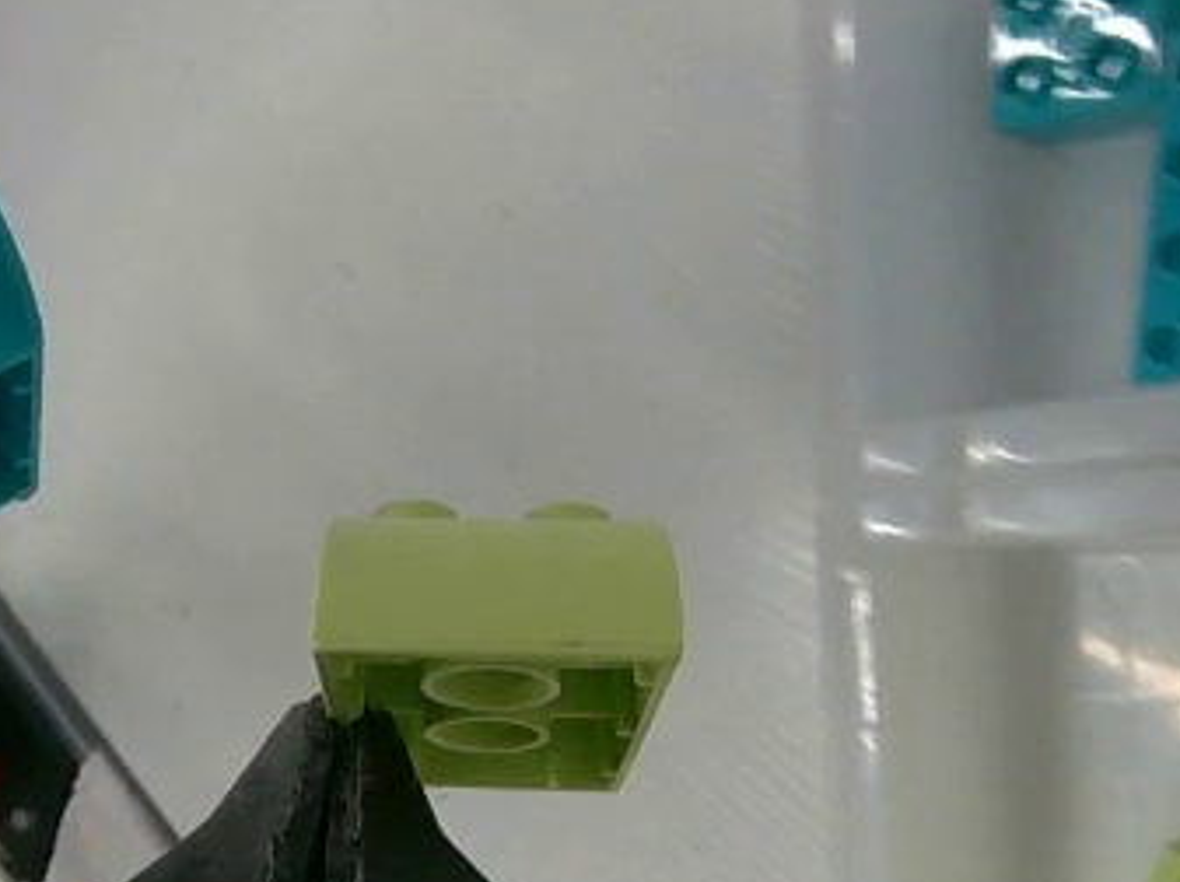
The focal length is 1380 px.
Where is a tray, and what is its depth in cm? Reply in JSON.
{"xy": [1013, 274], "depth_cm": 27.9}
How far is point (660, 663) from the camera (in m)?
0.124
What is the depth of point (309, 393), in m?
0.481
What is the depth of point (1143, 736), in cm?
26.3
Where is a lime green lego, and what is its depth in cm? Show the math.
Pixel: (502, 645)
Endpoints: (313, 642), (680, 650)
Span in pixels = √((680 − 313)² + (650 − 642)²) = 367 px
True span ≈ 3.3 cm
Depth = focal length × true span ÷ span in pixels = 1380 × 3.3 ÷ 367 = 12.4 cm
